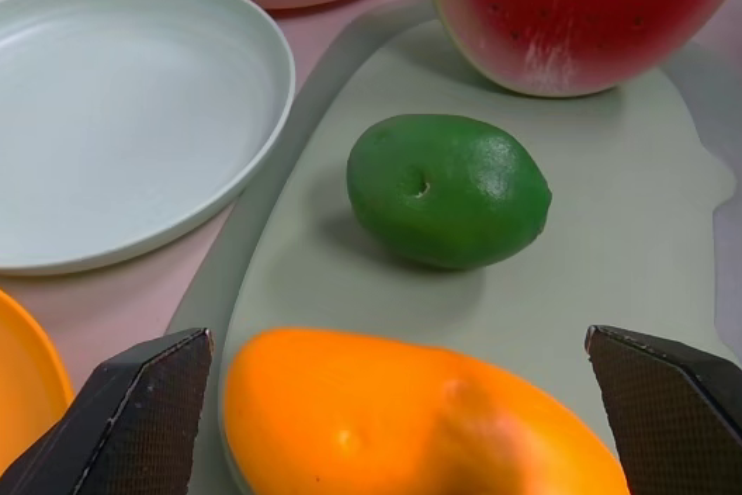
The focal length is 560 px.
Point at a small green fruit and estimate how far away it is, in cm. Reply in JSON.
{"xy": [446, 189], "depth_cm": 16.5}
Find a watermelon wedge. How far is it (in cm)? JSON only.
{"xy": [550, 27], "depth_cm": 22.9}
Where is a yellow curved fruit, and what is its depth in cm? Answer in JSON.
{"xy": [430, 474], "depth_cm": 11.1}
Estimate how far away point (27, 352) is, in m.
0.172
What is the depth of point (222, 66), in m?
0.269
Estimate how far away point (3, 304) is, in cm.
17.2
